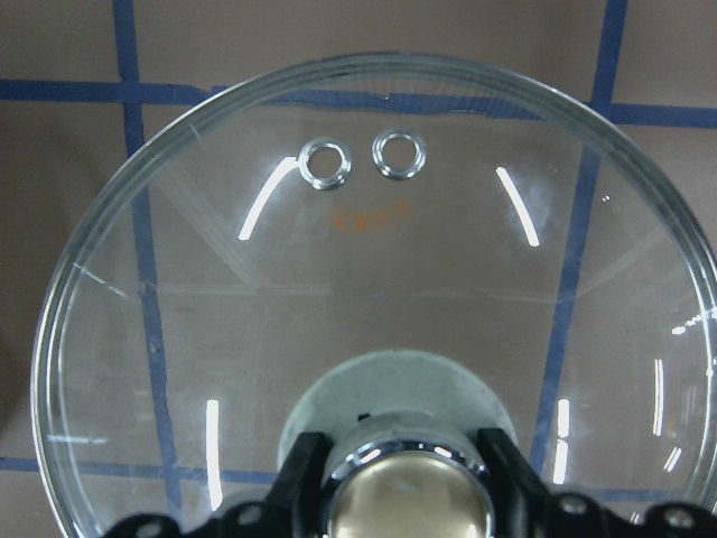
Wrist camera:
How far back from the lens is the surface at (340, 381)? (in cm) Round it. Approximately 16 cm.
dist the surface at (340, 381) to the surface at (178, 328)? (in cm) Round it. Approximately 17 cm.
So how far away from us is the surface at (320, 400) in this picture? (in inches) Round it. Approximately 6 in.
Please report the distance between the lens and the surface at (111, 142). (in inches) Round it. Approximately 11 in.
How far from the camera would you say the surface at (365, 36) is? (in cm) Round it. Approximately 25 cm.
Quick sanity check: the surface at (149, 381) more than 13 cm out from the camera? Yes.
